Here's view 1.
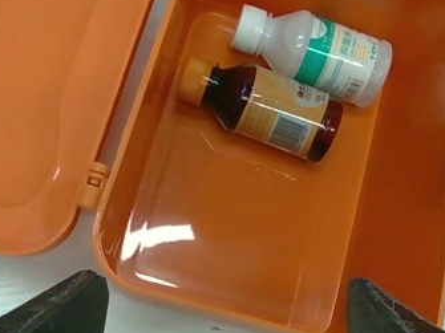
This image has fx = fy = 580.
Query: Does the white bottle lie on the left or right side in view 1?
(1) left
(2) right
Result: 2
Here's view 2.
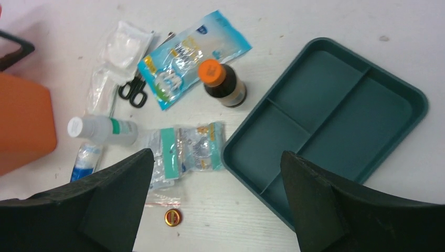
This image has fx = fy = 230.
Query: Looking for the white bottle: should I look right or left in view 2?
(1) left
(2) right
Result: 1
